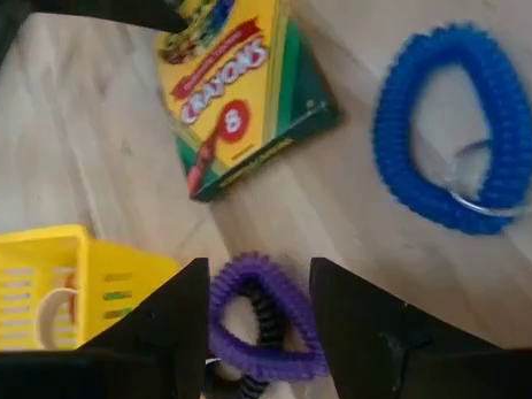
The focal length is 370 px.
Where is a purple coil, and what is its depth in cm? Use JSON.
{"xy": [266, 363], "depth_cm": 12.8}
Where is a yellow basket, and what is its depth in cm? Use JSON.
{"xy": [38, 259], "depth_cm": 21.0}
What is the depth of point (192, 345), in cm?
7.7
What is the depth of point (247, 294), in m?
0.145
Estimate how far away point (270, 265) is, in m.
0.139
